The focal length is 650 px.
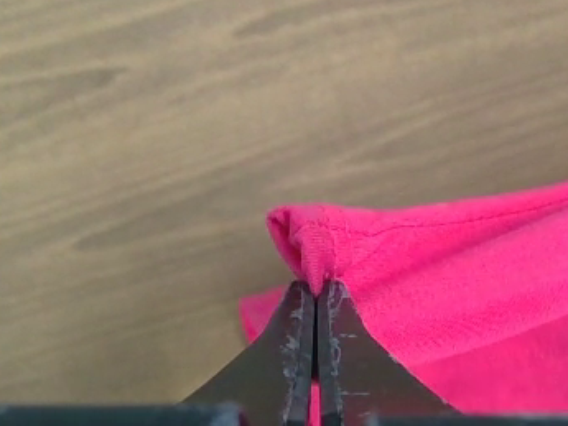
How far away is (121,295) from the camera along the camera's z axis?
0.249 meters

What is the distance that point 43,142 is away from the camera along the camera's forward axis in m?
0.271

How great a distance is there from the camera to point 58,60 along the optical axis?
285 millimetres

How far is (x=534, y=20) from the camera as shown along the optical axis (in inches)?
11.52

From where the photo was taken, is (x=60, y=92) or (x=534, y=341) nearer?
(x=534, y=341)

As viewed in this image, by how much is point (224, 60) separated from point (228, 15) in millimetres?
23

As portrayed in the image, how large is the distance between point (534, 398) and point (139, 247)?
6.34 inches

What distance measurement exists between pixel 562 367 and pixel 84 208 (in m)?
0.196

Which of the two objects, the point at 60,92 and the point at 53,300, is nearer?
the point at 53,300

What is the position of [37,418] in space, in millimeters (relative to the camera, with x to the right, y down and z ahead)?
(-13, 11, 35)

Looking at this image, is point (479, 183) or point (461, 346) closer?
point (461, 346)

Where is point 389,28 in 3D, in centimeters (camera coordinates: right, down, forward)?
(4.8, -8.4, 29.1)

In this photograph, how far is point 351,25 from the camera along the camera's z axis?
0.956 ft

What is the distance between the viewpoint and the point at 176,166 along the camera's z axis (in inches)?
10.52

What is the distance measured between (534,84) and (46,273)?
22.0 centimetres

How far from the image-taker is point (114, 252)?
0.255 meters

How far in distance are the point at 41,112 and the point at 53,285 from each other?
7.6cm

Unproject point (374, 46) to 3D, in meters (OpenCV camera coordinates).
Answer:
(0.041, -0.075, 0.287)

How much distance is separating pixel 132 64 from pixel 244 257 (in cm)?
10.1

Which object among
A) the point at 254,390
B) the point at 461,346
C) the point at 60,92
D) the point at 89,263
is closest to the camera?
the point at 254,390

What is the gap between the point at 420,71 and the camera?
0.283 m

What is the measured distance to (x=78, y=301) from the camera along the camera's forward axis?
248 millimetres

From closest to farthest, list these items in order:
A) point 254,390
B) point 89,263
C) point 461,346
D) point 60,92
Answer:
point 254,390, point 461,346, point 89,263, point 60,92
